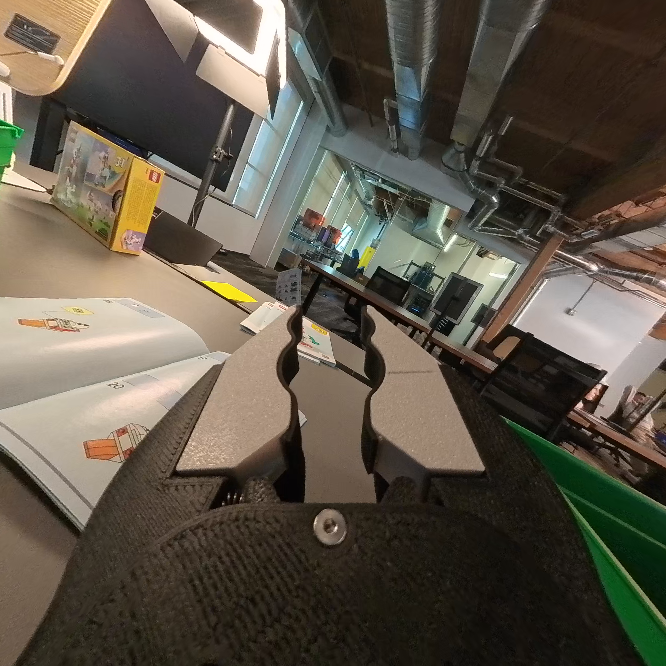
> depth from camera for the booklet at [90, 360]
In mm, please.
It's 199 millimetres away.
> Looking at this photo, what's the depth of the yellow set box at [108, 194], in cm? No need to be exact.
About 42 centimetres.
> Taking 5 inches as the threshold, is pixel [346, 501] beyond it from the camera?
Yes
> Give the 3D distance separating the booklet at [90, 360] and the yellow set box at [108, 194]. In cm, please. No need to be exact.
approx 35 centimetres
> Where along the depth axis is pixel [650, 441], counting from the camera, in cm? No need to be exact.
Close to 369 centimetres.
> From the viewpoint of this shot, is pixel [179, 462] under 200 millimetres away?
Yes
